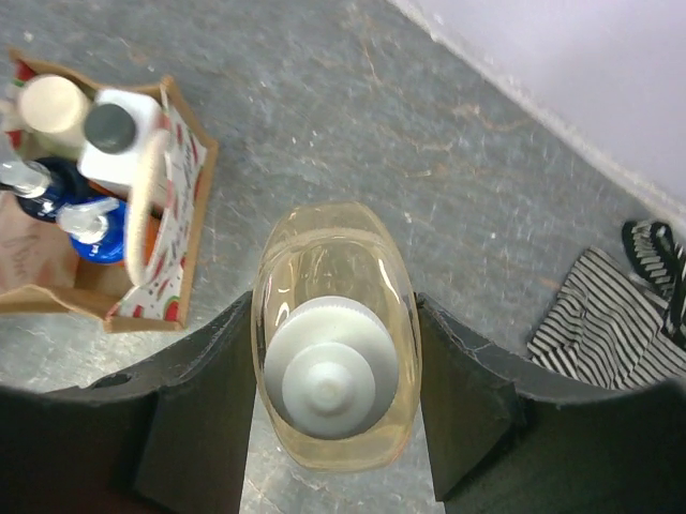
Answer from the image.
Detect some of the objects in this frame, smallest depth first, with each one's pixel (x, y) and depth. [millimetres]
1. white bottle: [118, 129]; 306 mm
2. blue bottle: [95, 228]; 324 mm
3. striped cloth: [600, 329]; 487 mm
4. black strap: [651, 247]; 504 mm

